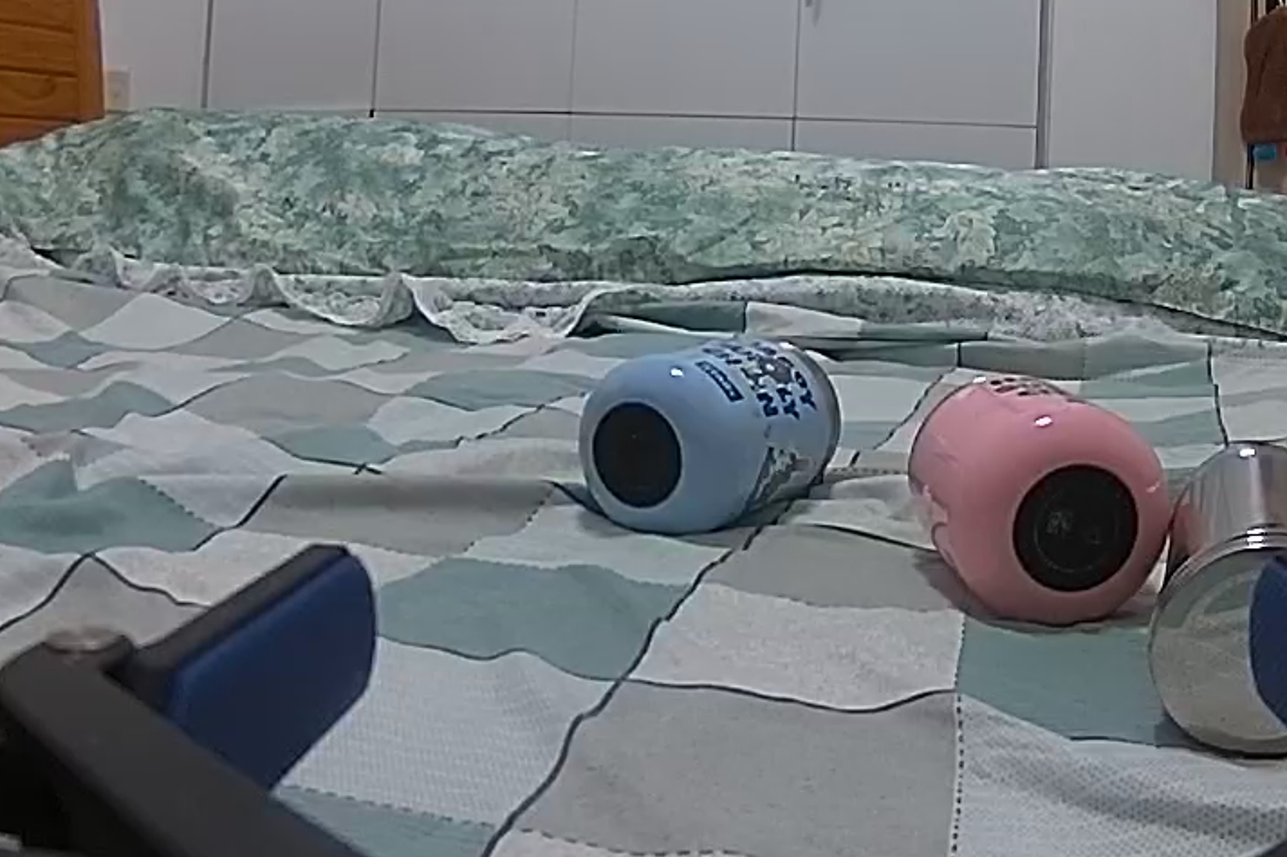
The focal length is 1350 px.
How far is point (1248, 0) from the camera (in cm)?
226.1
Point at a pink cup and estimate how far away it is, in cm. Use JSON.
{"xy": [1049, 506], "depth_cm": 45.7}
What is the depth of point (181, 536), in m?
0.49
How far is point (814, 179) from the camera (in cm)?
126.0
